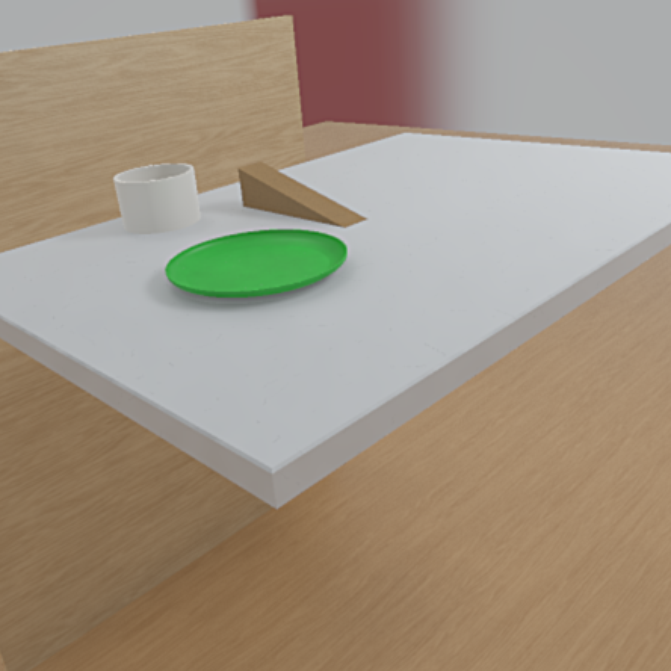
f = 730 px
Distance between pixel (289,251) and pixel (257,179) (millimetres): 198 mm
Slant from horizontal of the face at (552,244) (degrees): 0°
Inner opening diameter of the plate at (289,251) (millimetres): 184 mm
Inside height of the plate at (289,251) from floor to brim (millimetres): 13 mm
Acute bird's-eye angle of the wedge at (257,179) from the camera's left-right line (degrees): 45°
